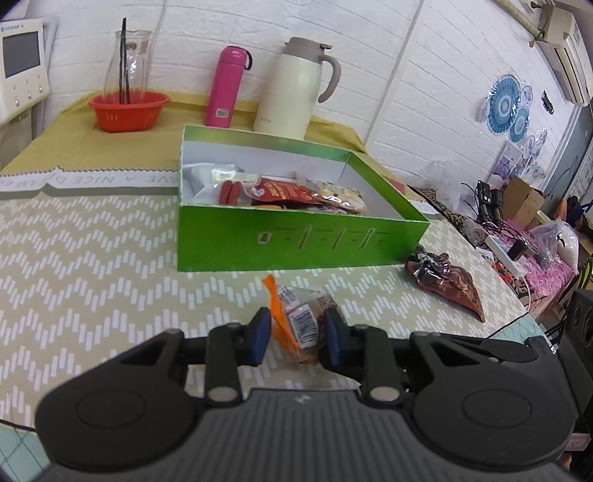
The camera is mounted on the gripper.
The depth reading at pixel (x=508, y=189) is 48.3 inches.
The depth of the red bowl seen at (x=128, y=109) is 15.1 inches.
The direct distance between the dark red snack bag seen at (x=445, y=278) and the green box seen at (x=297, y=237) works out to 8.2 inches.
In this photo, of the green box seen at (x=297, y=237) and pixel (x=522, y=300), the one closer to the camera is the green box seen at (x=297, y=237).
